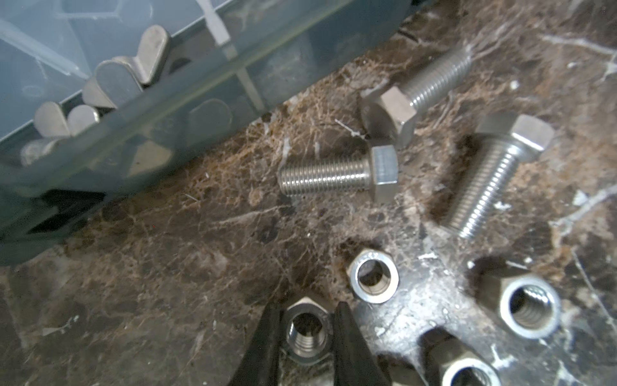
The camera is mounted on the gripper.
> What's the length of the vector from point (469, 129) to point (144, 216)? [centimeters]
17.1 centimeters.
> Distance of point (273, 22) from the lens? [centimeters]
6.4 centimeters.
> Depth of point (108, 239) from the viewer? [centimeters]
11.4 centimeters.
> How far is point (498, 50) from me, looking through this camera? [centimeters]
10.9 centimeters.
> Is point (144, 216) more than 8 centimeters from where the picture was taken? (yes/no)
Yes.
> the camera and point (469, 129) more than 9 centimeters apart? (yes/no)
Yes.
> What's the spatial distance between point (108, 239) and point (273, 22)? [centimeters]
12.8 centimeters.
